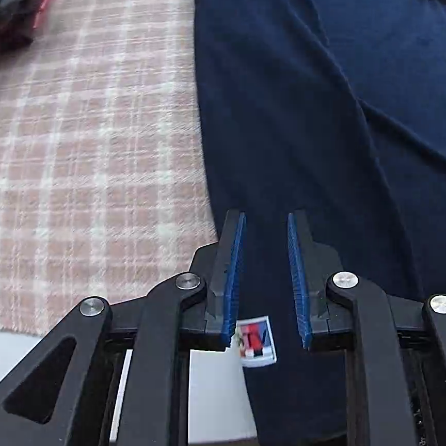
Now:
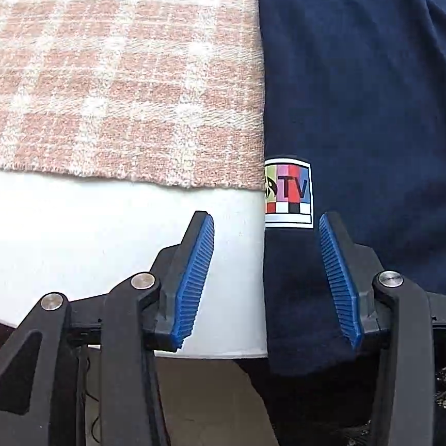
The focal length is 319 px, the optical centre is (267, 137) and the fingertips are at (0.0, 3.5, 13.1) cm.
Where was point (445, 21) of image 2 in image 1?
[388, 125]
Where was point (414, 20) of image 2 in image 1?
[354, 141]
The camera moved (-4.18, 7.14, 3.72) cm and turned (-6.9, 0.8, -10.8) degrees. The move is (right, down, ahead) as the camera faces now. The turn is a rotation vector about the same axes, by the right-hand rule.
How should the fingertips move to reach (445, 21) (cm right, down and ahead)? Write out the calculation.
In image 1: (388, 125)
Lens distortion: too large to triangulate
Depth by eye ≈ 21.6 cm
Right of the camera ≈ 14.4 cm
Down from the camera ≈ -9.4 cm
From the fingertips = (right, down, depth) - fingertips = (14.4, -9.4, 21.6) - (0.0, 3.5, 13.1) = (14.4, -12.9, 8.5) cm
If I closed now, would that point be between the fingertips? no
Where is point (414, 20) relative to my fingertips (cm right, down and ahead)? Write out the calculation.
In image 1: (354, 141)
Lens distortion: too large to triangulate
Depth by eye ≈ 20.1 cm
Right of the camera ≈ 10.6 cm
Down from the camera ≈ -8.4 cm
From the fingertips = (right, down, depth) - fingertips = (10.6, -8.4, 20.1) - (0.0, 3.5, 13.1) = (10.6, -11.9, 7.0) cm
If I closed now, would that point be between the fingertips? no
